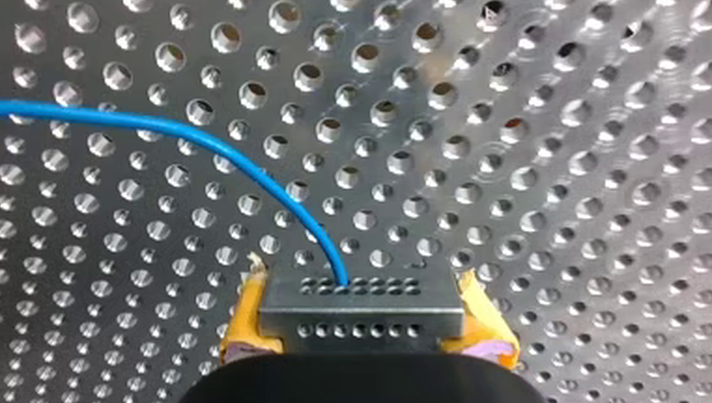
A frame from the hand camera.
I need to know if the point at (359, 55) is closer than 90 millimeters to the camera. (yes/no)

no

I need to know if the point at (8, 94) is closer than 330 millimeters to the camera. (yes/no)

yes

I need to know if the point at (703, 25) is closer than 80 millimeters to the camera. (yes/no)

no

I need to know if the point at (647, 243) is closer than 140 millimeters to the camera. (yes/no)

no

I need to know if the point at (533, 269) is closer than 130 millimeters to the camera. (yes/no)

no

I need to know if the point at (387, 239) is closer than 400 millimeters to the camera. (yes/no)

yes

